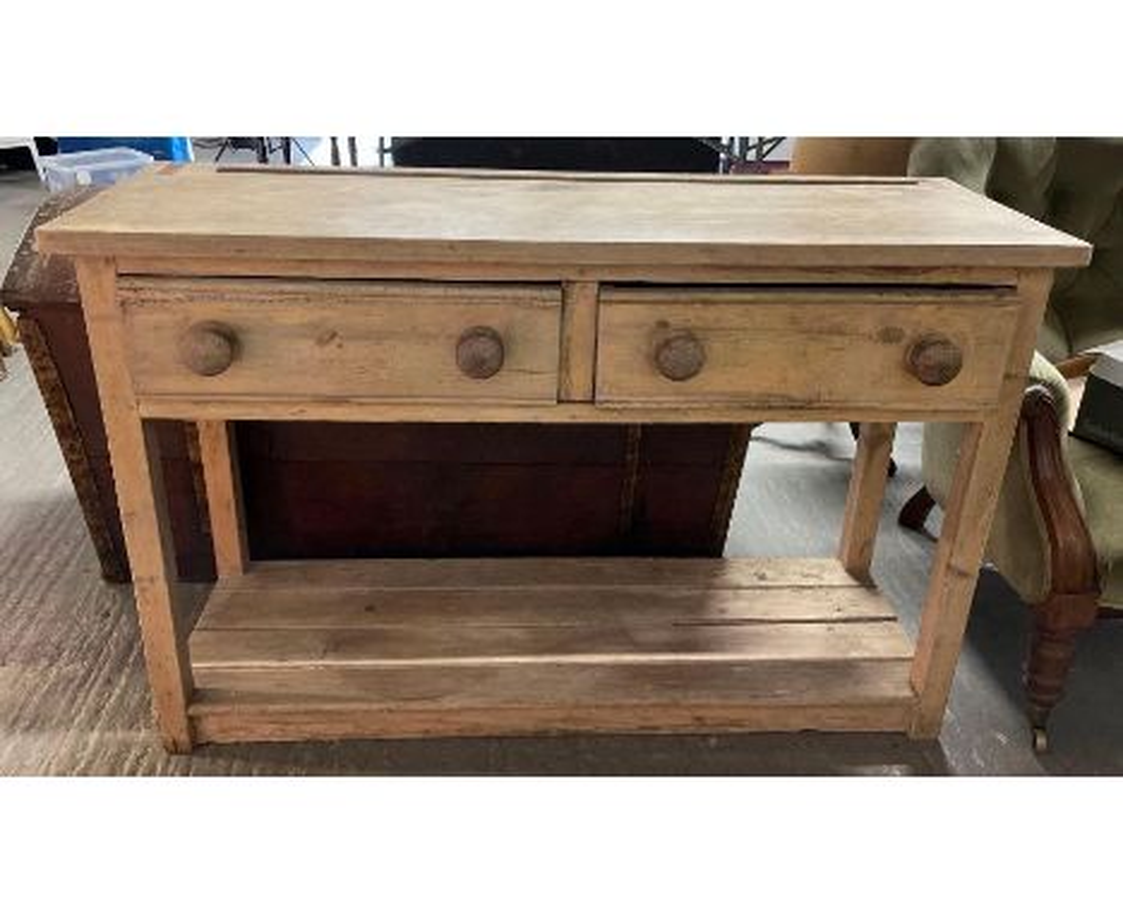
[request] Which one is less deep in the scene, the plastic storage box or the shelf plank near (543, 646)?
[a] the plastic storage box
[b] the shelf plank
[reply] b
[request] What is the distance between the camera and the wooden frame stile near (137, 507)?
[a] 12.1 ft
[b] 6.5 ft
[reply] b
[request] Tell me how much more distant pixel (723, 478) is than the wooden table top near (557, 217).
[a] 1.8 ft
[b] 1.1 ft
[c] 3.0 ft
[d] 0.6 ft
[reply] a
